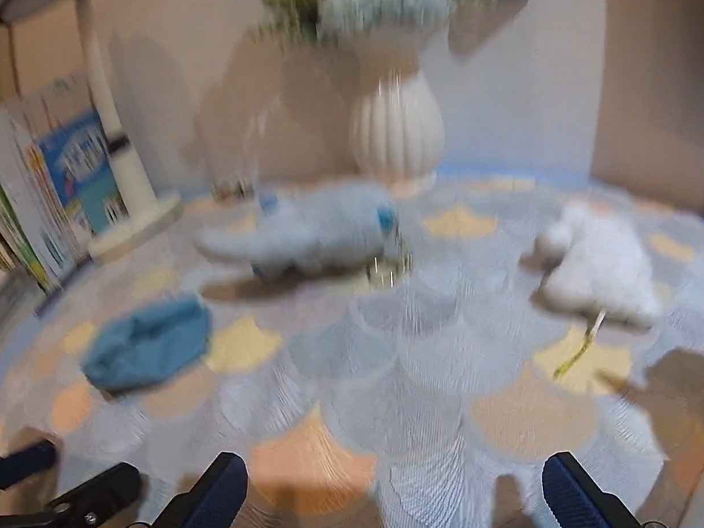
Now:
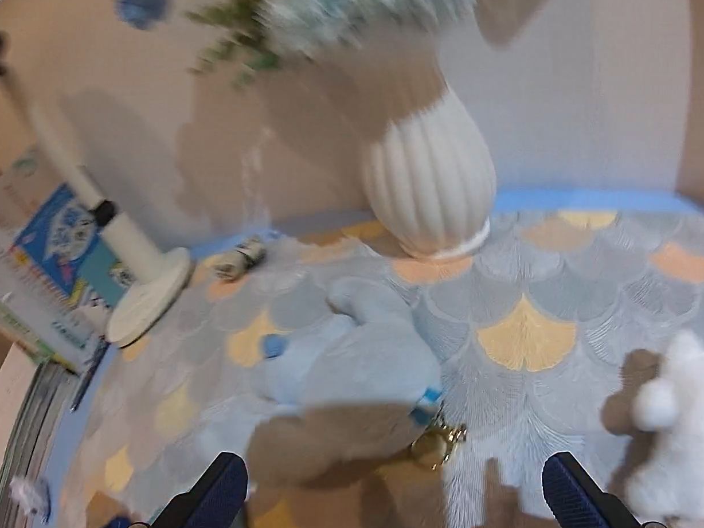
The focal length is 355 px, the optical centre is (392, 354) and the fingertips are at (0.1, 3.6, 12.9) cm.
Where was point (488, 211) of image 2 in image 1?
[436, 163]
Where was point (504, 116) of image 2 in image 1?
[457, 109]
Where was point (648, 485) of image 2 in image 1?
[556, 279]
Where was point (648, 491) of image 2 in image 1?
[556, 282]
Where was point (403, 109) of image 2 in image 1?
[389, 80]
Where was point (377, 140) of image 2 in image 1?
[368, 98]
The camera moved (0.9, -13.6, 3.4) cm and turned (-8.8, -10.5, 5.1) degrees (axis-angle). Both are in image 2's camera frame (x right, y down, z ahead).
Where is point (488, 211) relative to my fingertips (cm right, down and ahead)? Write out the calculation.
Same point in image 1: (436, 163)
Lens distortion: too large to triangulate
Depth by eye ≈ 23.1 cm
Right of the camera ≈ 6.9 cm
Down from the camera ≈ -10.2 cm
Offset = (right, down, depth) - fingertips = (6.9, -10.2, 23.1) - (0.1, 3.6, 12.9) = (6.8, -13.8, 10.2) cm
Would closing now pinch that exact spot? no
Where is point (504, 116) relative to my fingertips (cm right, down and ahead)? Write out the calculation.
Same point in image 1: (457, 109)
Lens distortion: too large to triangulate
Depth by eye ≈ 23.1 cm
Right of the camera ≈ 9.2 cm
Down from the camera ≈ -19.4 cm
Offset = (right, down, depth) - fingertips = (9.2, -19.4, 23.1) - (0.1, 3.6, 12.9) = (9.1, -23.0, 10.2) cm
Would closing now pinch that exact spot? no
